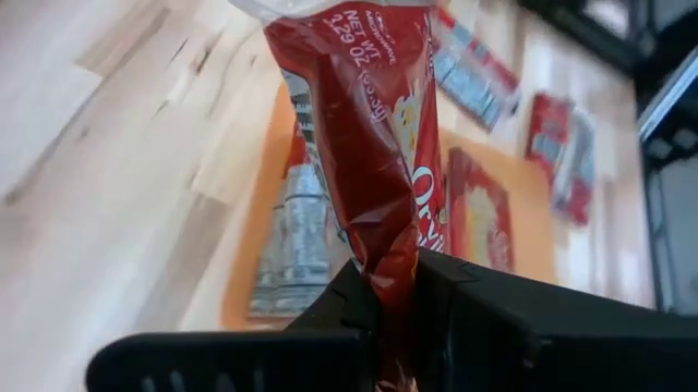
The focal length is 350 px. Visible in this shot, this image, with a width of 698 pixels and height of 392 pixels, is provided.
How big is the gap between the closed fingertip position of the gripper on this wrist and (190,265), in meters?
0.201

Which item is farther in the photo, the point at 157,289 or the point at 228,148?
the point at 228,148

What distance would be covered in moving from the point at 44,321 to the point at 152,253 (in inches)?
2.75

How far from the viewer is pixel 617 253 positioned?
1.523 feet

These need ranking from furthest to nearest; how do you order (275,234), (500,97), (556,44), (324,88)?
1. (556,44)
2. (500,97)
3. (275,234)
4. (324,88)

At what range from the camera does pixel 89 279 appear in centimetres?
23.3

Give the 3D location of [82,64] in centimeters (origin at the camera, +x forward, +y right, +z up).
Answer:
(28.1, -21.7, 10.8)

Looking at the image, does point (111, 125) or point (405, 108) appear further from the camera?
point (111, 125)

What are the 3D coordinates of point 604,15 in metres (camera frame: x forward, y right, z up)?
(0.620, 0.448, 0.327)

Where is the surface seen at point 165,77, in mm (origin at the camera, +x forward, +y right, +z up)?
(305, -163, 106)

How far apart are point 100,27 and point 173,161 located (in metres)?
0.138

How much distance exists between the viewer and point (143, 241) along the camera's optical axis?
9.98 inches

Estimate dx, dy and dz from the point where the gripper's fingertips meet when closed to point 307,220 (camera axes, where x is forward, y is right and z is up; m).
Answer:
(0.164, -0.045, 0.003)

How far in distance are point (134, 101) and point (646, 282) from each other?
0.626m

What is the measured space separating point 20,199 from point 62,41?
0.447 ft

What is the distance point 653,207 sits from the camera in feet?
1.752

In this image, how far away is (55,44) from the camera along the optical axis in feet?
0.912

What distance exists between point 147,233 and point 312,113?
236 mm

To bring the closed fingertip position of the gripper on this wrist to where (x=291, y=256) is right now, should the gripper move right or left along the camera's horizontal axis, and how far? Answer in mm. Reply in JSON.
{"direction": "left", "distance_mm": 55}

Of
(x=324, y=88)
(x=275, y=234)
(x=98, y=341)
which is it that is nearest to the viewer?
(x=324, y=88)

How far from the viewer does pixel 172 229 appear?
10.40 inches

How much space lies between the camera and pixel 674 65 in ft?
1.939

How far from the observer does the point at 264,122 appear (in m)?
0.329

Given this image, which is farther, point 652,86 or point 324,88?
point 652,86

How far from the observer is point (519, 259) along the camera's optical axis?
1.278 feet

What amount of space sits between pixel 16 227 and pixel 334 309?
0.269 metres

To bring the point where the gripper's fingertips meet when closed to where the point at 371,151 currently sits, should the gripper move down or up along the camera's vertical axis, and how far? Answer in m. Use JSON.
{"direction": "up", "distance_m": 0.029}
